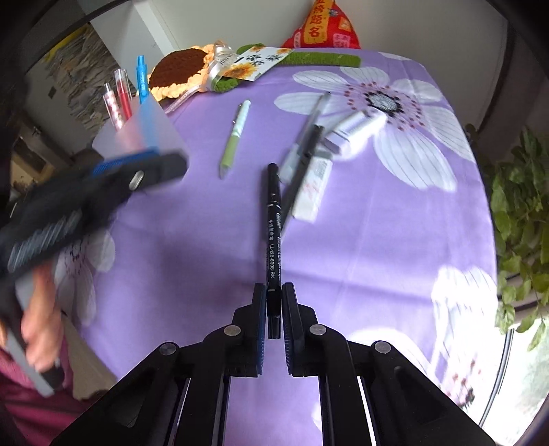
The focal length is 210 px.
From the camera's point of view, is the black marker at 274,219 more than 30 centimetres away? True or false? false
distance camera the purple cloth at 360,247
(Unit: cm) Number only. 14
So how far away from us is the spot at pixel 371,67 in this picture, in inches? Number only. 9
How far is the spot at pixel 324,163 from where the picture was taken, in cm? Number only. 16
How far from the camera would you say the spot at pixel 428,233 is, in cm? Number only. 13
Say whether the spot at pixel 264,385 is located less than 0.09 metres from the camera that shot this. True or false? false
